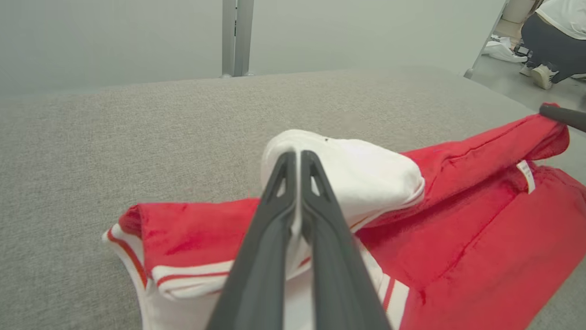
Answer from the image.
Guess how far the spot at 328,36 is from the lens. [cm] 79.6 centimetres
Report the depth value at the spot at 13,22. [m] 0.446 metres
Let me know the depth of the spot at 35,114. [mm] 268 millimetres
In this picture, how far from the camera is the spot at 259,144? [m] 0.280 metres
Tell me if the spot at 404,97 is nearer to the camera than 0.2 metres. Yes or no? no
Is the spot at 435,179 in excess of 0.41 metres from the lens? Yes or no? no
